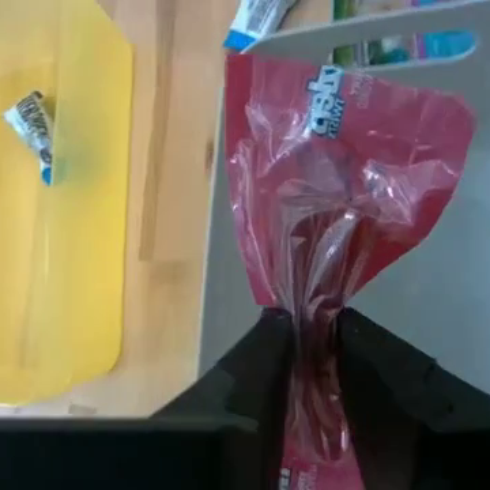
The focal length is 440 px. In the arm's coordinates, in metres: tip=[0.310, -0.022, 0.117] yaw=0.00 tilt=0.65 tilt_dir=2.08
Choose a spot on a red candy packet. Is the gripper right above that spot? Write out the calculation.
Red candy packet: pixel (343, 178)
Spot straight below the gripper: (312, 326)
Gap right in the image ≈ 0.011 m
Gap up in the image ≈ 0.034 m
Image right, in the arm's axes = (cos(yaw), sin(yaw)) = (cos(0.00), sin(0.00)) = (1.000, 0.000)
Image up, in the arm's axes = (-sin(yaw), cos(yaw)) = (0.000, 1.000)
Move = gap right × image right + gap up × image up = 0.011 × (1.000, 0.000) + 0.034 × (0.000, 1.000) = (0.011, 0.034) m
New position = tip + move = (0.310, -0.022) + (0.011, 0.034) = (0.321, 0.012) m
Distance to move = √(0.011² + 0.034²) = 0.036 m
Lined up (within 0.02 m)? 0.036 ≥ 0.02, so no
